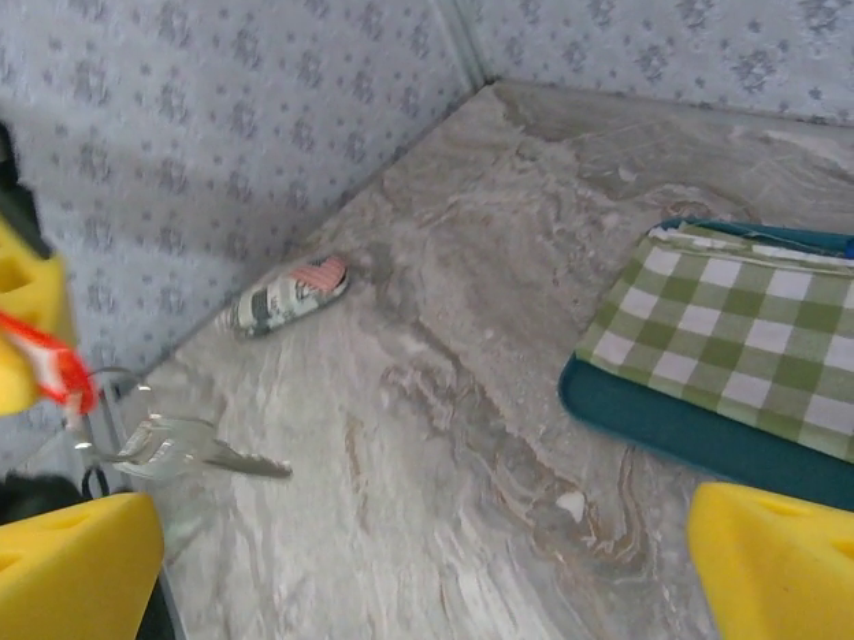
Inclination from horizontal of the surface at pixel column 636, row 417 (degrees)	1
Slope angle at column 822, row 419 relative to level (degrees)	10
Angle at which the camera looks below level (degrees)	43
